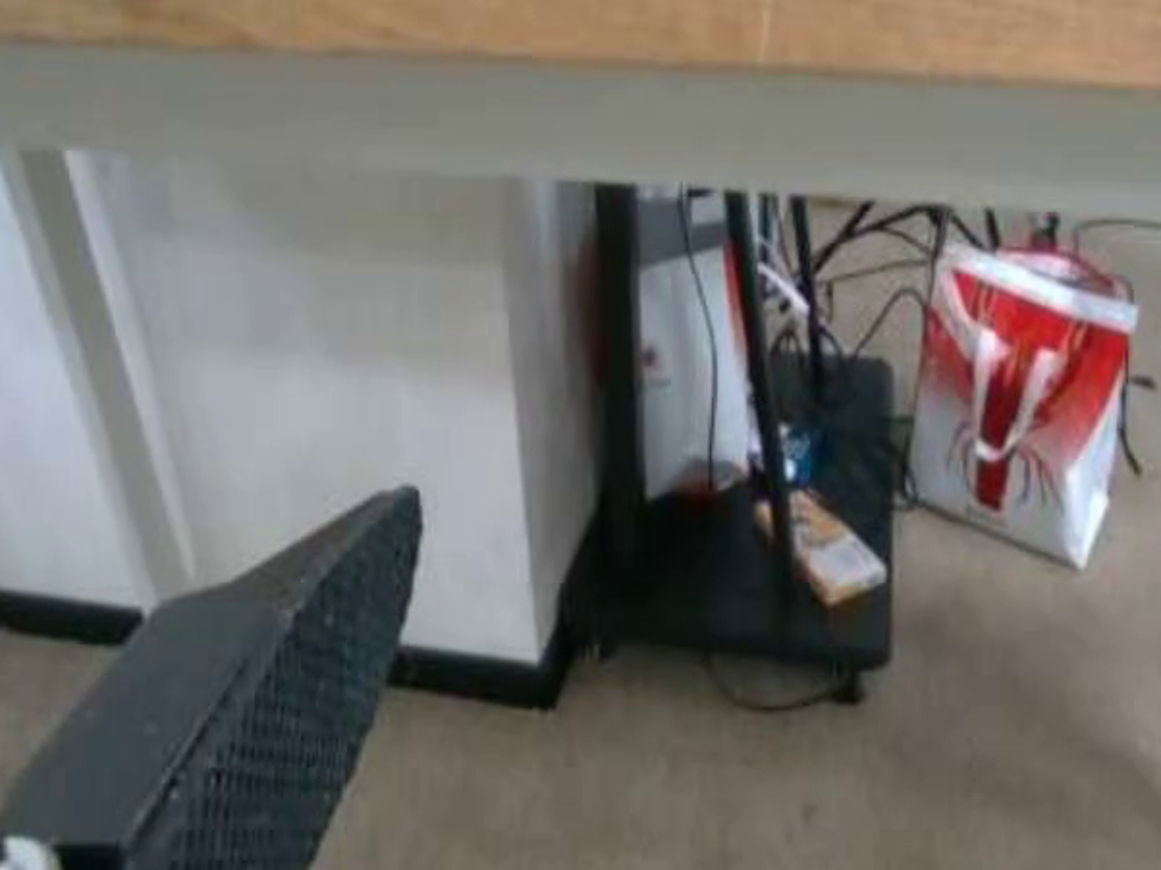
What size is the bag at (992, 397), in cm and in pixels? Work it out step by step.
Real span ≈ 28.3 cm
Edges: (918, 386), (1118, 417)
Apparent span = sqrt((1118 - 918)^2 + (417 - 386)^2) = 202 px
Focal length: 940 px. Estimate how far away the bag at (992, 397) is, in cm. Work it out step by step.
Distance from the camera = focal length * real span / apparent span = 940 * 28.3 / 202 = 131.7 cm
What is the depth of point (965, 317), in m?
1.360
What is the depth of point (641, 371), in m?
1.133
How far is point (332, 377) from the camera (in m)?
1.027
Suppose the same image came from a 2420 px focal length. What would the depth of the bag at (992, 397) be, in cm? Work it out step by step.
Distance from the camera = focal length * real span / apparent span = 2420 * 28.3 / 202 = 339.0 cm
